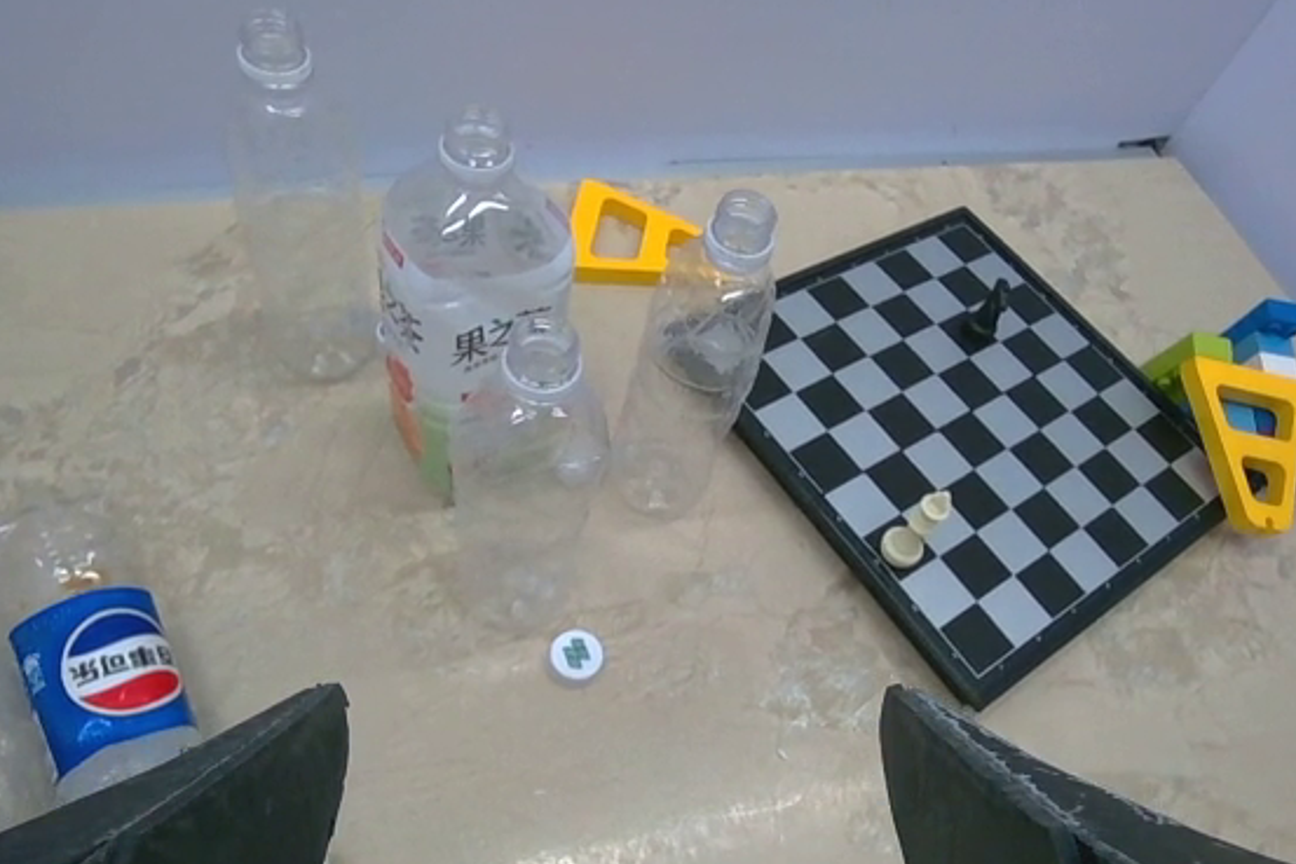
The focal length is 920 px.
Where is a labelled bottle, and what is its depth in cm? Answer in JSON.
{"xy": [97, 661], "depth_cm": 40.1}
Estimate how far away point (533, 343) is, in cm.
34.9
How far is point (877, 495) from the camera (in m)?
0.58
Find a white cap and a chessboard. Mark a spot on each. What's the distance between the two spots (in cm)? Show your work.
White cap: pixel (577, 654), depth ≈ 49.8 cm
Chessboard: pixel (1076, 478), depth ≈ 61.9 cm
Offset across the image ≈ 34.5 cm
Depth offset = 61.9 − 49.8 = 12.1 cm
Distance = √(offset across the image² + depth offset²) = √(34.5² + 12.1²) = 36.6 cm
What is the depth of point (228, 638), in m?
0.47
